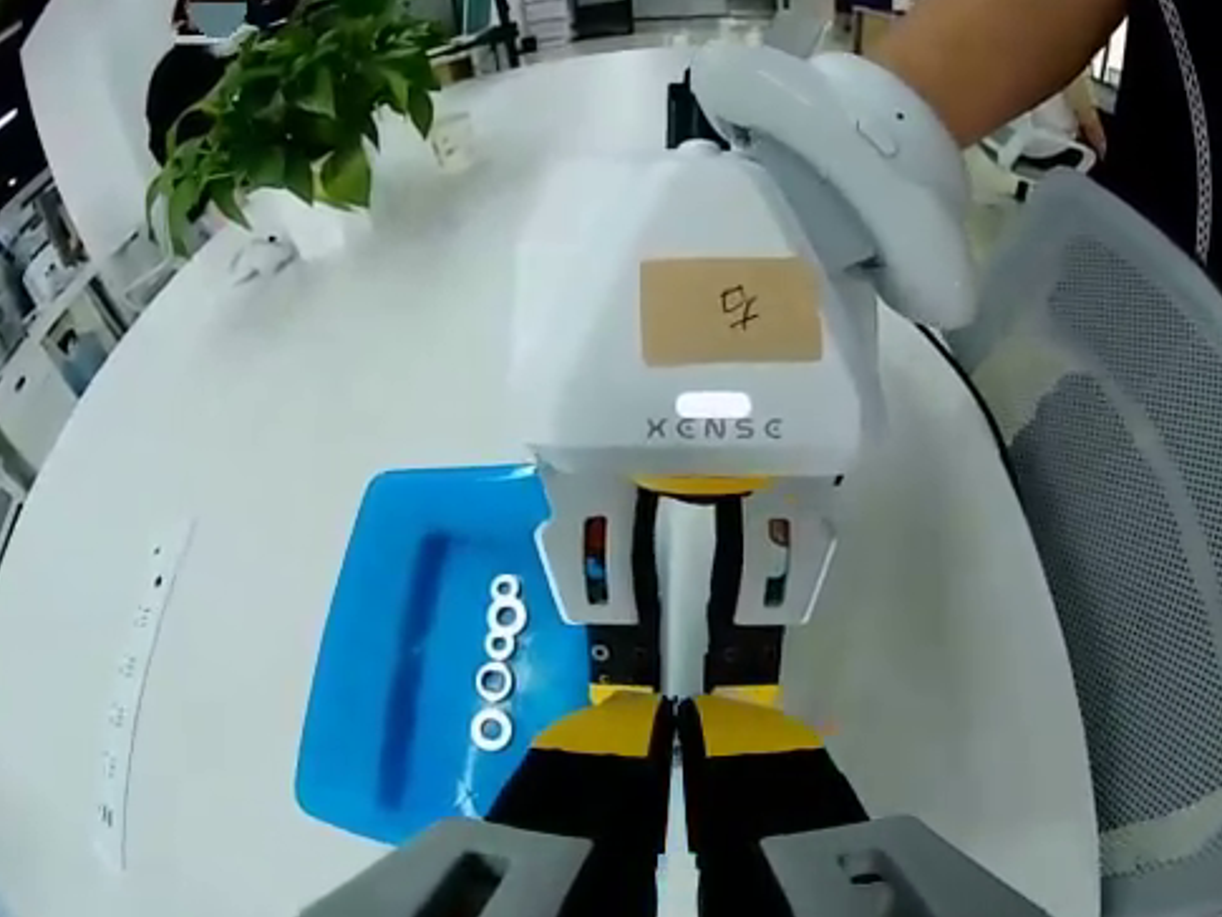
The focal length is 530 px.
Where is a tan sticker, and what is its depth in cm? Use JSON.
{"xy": [709, 313], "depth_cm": 7.1}
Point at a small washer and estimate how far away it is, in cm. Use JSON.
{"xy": [487, 741], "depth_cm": 19.8}
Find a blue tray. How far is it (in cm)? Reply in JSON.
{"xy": [391, 762], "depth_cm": 19.0}
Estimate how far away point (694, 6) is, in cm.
445.7
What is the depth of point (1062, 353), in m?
0.29
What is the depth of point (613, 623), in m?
0.15
